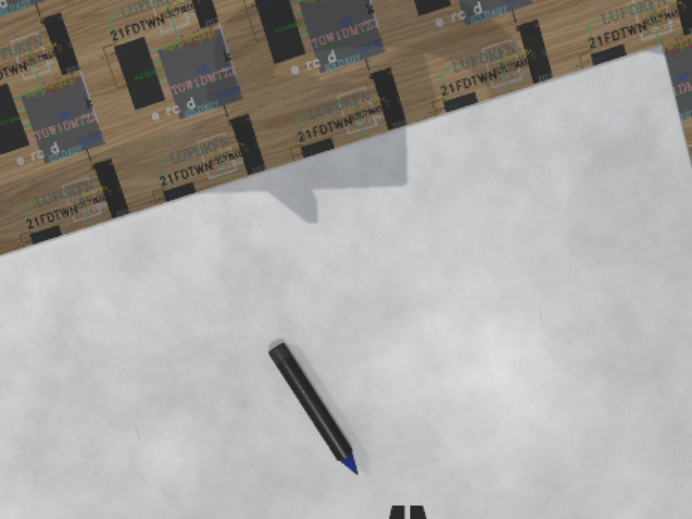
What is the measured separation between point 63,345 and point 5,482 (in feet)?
0.37

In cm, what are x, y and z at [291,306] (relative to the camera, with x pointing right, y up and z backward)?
(-3.7, -3.3, -36.5)

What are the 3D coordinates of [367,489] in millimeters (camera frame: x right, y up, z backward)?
(15, -165, -366)

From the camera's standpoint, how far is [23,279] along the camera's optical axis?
0.38 metres

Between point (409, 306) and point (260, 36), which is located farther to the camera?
point (260, 36)

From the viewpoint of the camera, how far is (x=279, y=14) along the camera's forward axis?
1.30m

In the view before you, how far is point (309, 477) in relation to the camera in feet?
1.21

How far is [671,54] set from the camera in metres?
1.22

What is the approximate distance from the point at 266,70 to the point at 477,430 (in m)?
1.15

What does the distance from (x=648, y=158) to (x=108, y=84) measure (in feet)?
4.34

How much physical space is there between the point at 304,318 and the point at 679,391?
263mm

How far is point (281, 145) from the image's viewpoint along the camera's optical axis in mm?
1317

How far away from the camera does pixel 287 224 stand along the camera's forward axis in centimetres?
36.3

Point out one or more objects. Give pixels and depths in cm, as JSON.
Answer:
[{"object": "marker", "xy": [313, 406], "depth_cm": 35.4}]

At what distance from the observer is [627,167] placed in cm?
34.1

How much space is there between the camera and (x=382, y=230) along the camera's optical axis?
358 mm
